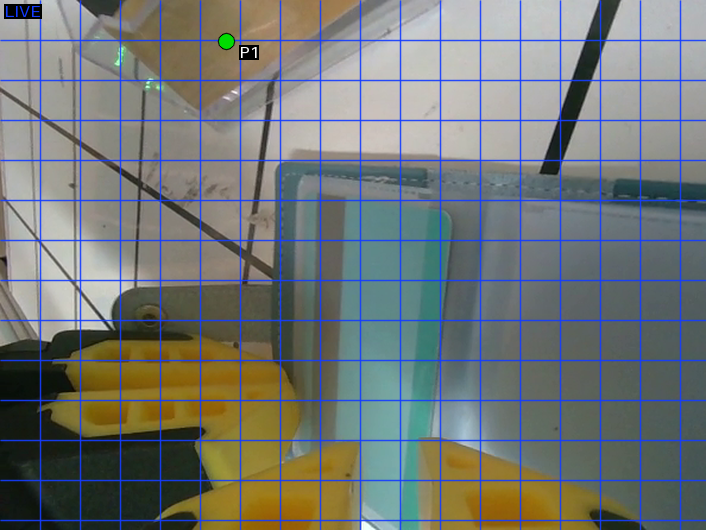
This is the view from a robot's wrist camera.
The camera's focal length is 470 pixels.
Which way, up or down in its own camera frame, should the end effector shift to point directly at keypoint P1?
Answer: up
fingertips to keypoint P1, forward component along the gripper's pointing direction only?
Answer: 81 millimetres
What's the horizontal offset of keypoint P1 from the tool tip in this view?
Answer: left by 46 millimetres
